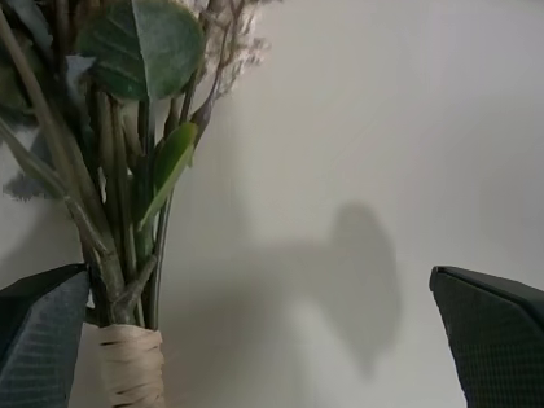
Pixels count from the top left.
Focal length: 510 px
Seen from the camera, the raffia-tied stems at pixel (136, 378) lie at a depth of 9.7 centimeters.
By my estimate, pixel (11, 95) is 10.9 centimeters from the camera.
From the camera's viewpoint, the closer of pixel (136, 44) and pixel (262, 205) is pixel (136, 44).
Of pixel (336, 264) and pixel (66, 82), the one sitting further away is pixel (336, 264).
The real-world distance between pixel (11, 95) and the raffia-tied stems at pixel (136, 378) is approximately 6.7 centimeters.
The photo places pixel (93, 279) at a depth of 10.5 centimeters.
The distance separating pixel (122, 33) and pixel (262, 205) is roughly 5.7 centimeters.
Relative to the camera, pixel (122, 33) sits at a depth of 10.3 centimeters.
